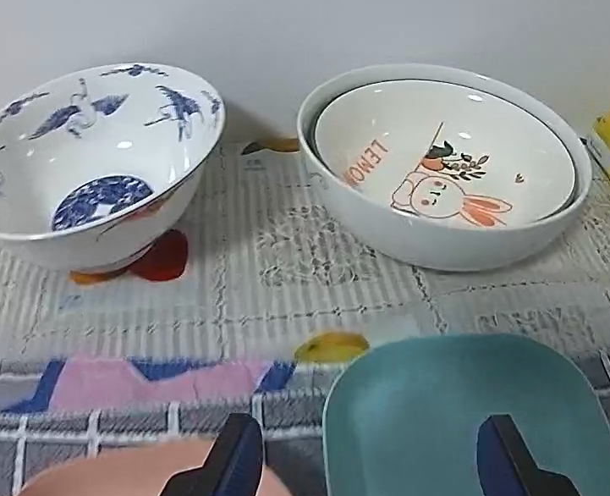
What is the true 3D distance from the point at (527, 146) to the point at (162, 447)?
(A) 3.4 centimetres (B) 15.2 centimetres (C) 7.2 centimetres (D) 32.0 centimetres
D
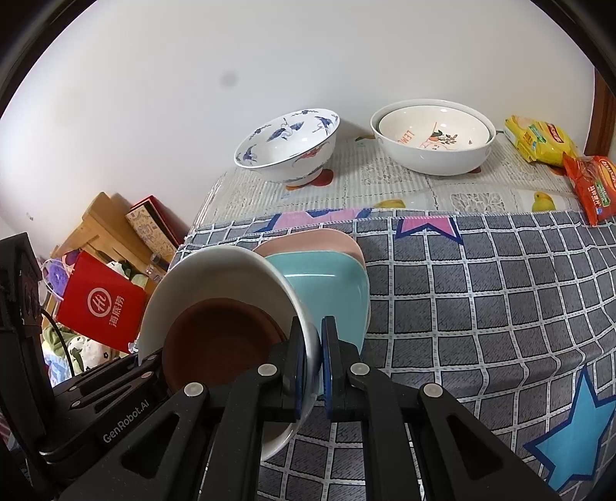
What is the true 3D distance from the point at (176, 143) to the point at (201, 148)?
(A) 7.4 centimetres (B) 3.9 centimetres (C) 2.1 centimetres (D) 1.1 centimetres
A
